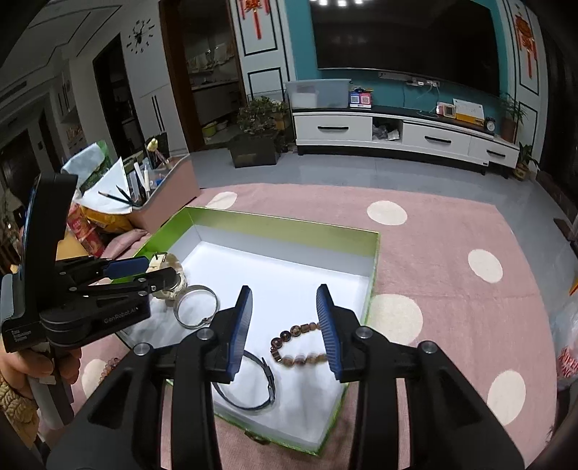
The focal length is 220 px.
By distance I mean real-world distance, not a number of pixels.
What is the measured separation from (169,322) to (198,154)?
8.049ft

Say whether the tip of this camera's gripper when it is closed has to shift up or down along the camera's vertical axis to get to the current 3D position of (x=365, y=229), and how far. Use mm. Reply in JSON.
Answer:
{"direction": "up", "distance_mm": 45}

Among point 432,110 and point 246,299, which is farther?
point 432,110

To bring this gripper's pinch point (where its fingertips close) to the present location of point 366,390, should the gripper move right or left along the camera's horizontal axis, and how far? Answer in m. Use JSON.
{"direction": "right", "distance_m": 0.023}

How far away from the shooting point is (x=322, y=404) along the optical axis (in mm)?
155

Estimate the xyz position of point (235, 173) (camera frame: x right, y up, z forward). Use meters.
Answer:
(-0.396, 0.481, 1.669)

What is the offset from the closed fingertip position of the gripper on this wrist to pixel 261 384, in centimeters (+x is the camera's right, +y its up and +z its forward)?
(-2.4, -10.6, 4.7)

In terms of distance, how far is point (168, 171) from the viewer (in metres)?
0.43

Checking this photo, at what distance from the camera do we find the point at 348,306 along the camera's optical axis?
233 mm

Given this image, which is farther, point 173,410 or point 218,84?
point 218,84

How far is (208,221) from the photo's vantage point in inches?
12.23

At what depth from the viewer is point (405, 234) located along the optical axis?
308 mm

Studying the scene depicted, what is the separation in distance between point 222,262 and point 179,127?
260.6cm

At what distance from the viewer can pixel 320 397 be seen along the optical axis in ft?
0.53

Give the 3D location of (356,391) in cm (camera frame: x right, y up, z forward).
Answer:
(6.5, -14.5, 16.1)

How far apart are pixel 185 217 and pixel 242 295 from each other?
25.0 centimetres

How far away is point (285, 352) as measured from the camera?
20.1 cm

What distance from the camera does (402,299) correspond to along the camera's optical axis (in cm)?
22.7

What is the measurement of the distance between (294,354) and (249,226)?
0.16 metres

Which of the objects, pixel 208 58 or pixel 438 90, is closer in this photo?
pixel 438 90

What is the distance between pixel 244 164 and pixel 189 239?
60.01 inches

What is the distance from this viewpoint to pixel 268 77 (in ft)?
5.31

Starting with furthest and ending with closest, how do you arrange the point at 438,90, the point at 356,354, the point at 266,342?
the point at 438,90, the point at 266,342, the point at 356,354

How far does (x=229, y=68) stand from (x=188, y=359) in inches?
168.17

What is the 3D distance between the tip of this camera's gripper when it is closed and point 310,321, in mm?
115

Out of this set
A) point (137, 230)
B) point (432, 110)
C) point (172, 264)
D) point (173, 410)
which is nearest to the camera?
point (173, 410)

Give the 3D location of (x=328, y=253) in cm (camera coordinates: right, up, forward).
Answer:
(5.0, -2.2, 25.7)
